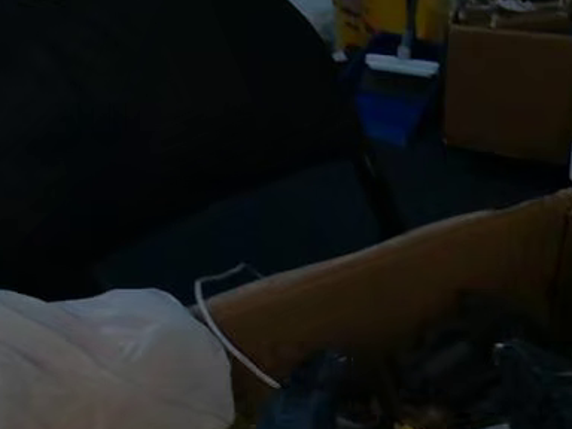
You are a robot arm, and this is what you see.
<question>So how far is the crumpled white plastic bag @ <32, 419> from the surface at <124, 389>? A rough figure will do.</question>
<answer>37 mm</answer>
